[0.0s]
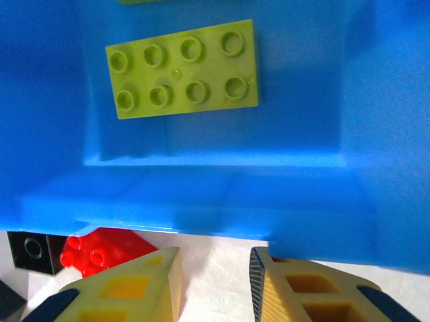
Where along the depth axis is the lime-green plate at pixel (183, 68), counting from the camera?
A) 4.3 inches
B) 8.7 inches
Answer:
A
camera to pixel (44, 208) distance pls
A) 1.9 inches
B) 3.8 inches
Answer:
B
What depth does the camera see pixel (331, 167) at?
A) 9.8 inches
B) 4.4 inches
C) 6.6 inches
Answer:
B
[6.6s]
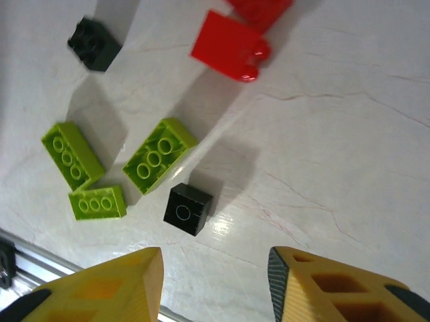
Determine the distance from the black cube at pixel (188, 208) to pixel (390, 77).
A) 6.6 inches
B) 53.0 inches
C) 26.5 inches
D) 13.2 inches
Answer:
A
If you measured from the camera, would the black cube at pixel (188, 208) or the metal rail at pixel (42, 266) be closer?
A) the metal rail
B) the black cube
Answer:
B
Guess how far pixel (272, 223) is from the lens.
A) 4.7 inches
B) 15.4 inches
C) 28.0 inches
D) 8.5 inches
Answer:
D
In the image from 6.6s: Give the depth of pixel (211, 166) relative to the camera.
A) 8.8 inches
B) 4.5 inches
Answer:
A
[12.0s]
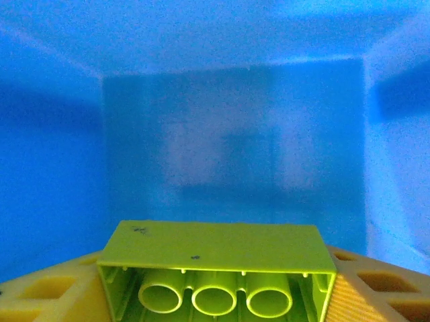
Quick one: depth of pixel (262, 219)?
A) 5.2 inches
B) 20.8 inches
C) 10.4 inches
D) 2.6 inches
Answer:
A
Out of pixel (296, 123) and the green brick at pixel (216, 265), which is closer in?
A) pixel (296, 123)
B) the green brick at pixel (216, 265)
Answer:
B
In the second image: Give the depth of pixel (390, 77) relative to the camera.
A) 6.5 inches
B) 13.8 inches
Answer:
A
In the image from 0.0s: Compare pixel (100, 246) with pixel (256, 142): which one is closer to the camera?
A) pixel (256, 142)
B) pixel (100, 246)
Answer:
A
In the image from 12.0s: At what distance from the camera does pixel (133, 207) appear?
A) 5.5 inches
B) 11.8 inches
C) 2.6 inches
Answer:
A
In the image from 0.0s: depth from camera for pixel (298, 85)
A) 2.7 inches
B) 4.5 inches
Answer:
B
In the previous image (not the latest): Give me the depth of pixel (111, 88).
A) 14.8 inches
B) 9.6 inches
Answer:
B
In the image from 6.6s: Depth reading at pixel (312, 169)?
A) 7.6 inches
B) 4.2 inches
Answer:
A
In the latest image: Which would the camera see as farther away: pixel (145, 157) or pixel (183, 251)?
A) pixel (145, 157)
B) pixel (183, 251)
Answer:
A
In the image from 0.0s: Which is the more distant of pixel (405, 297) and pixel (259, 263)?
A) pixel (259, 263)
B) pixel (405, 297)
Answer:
B
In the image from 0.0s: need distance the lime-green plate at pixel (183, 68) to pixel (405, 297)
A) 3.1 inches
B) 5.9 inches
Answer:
B
